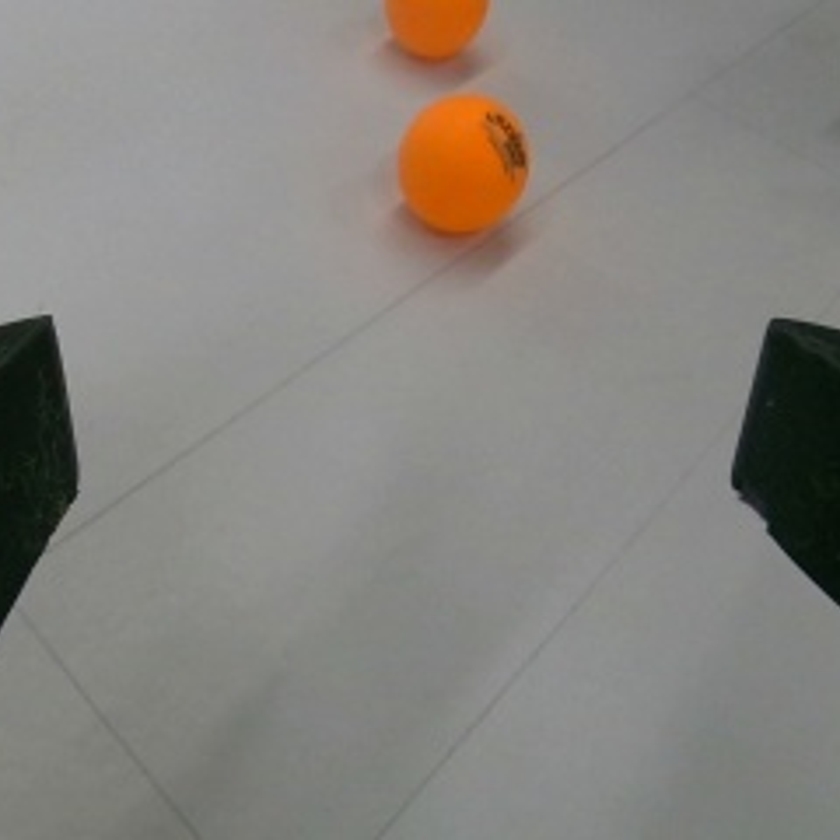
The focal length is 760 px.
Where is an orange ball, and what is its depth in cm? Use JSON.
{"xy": [463, 148], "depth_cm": 21.5}
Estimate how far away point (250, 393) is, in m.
0.20
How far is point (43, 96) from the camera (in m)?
0.27
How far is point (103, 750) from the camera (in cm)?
14.8
